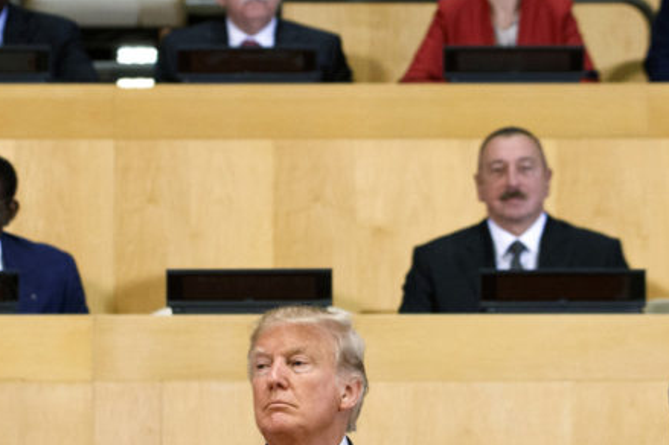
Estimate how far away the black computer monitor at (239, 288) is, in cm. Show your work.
Edge pixels: (165, 291), (332, 290)
Physical size ≈ 35.6 cm
Size in pixels = √((332 - 165)² + (291 - 290)²) = 167 px
Focal length ≈ 4300 px
Distance from the camera = focal length × physical size / size in pixels = 4300 × 35.6 / 167 = 916.6 cm
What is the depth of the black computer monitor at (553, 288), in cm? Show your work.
Edge pixels: (480, 290), (646, 290)
Physical size ≈ 35.5 cm
Size in pixels = 646 - 480 = 166 px
Distance from the camera = focal length × physical size / size in pixels = 4300 × 35.5 / 166 = 919.6 cm
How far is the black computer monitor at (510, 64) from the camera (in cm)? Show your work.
Edge pixels: (443, 64), (589, 64)
Physical size ≈ 40.5 cm
Size in pixels = 589 - 443 = 146 px
Distance from the camera = focal length × physical size / size in pixels = 4300 × 40.5 / 146 = 1192.8 cm
